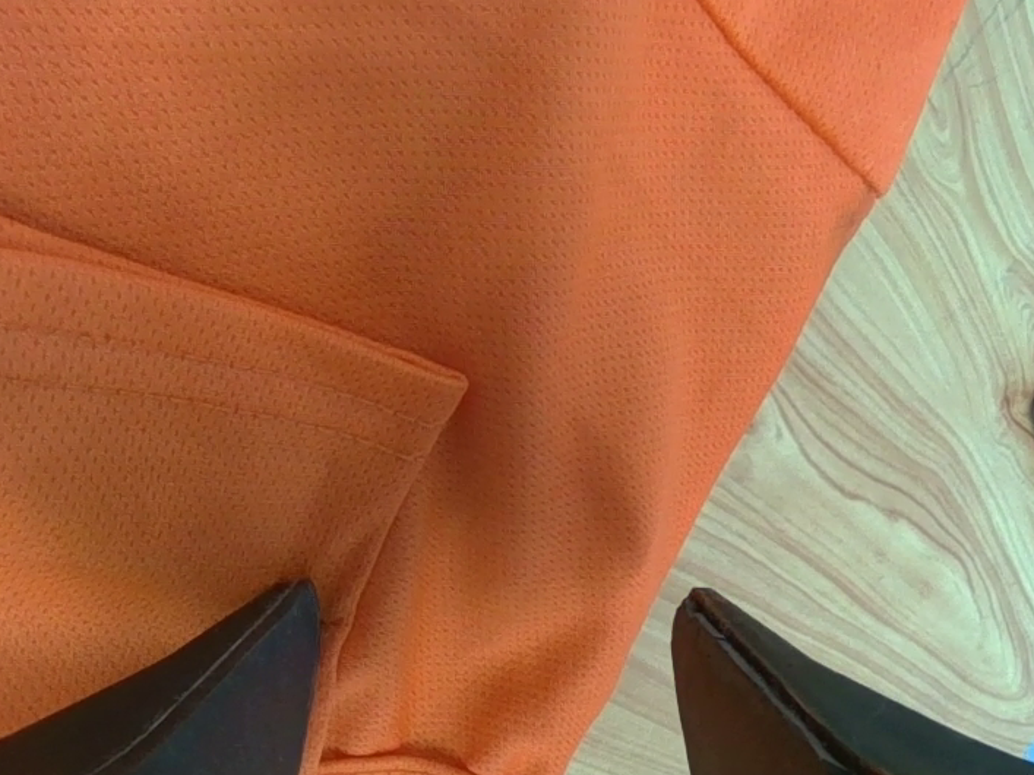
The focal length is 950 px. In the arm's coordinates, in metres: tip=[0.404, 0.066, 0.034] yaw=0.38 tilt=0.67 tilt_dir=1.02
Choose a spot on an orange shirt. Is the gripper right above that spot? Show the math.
Orange shirt: pixel (231, 303)
Where the gripper would land: (451, 567)
Error right in the picture ≈ -0.030 m
Error up in the picture ≈ 0.050 m
Picture right, in the arm's axes = (cos(yaw), sin(yaw)) = (cos(0.38), sin(0.38)) = (0.929, 0.371)
Picture up, in the arm's axes = (-sin(yaw), cos(yaw)) = (-0.371, 0.929)
Move = error right × picture right + error up × picture up = -0.030 × (0.929, 0.371) + 0.050 × (-0.371, 0.929) = (-0.046, 0.035) m
Goal = tip + move = (0.404, 0.066) + (-0.046, 0.035) = (0.358, 0.101) m
Length of the move = √((-0.046)² + 0.035²) = 0.058 m
Lined up (within 0.02 m)? 0.058 ≥ 0.02, so no
